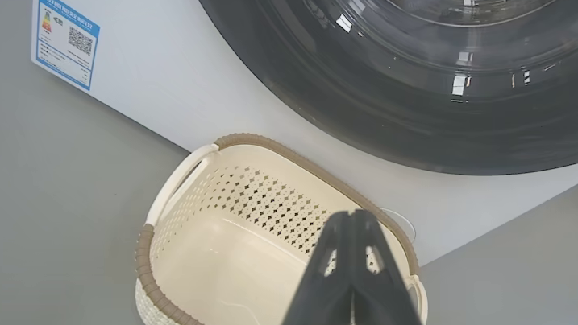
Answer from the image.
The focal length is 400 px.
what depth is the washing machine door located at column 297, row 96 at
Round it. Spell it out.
thirty-six centimetres

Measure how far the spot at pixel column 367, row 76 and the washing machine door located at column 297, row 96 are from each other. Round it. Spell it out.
seven centimetres

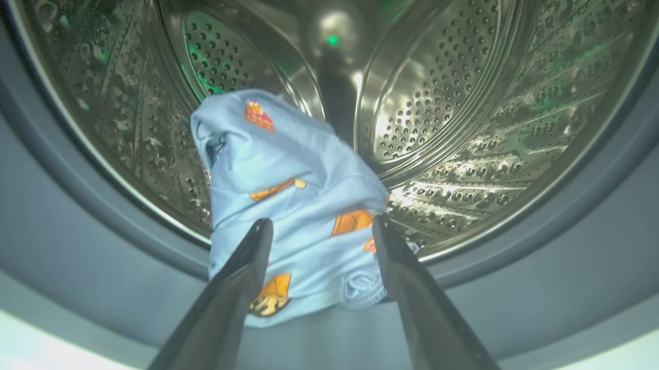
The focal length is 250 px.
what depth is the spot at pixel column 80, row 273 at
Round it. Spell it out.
twelve centimetres

